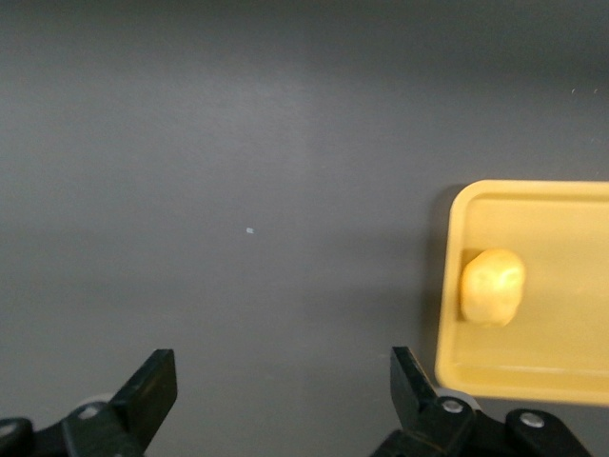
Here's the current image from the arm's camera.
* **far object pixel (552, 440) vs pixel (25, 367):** pixel (25, 367)
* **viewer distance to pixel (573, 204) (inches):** 16.7
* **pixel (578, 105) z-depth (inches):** 16.0
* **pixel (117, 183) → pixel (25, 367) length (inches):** 12.5
